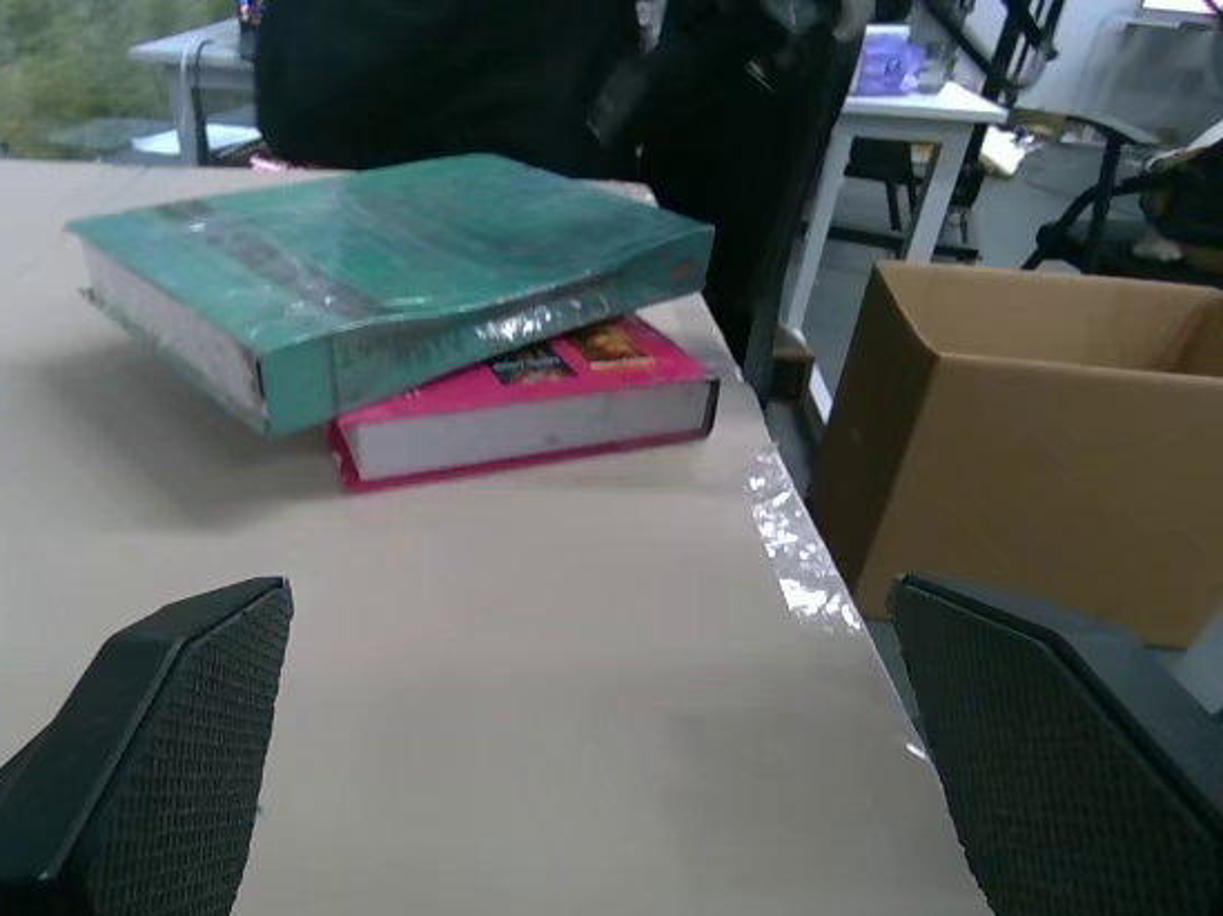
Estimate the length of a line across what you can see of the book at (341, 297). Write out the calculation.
True size ~ 25.1 cm
Edges: (135, 333), (710, 234)
Apparent size = sqrt((710 - 135)**2 + (333 - 234)**2) = 583 px
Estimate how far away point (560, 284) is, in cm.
34.3
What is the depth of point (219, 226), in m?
0.366
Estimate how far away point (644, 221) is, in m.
0.403
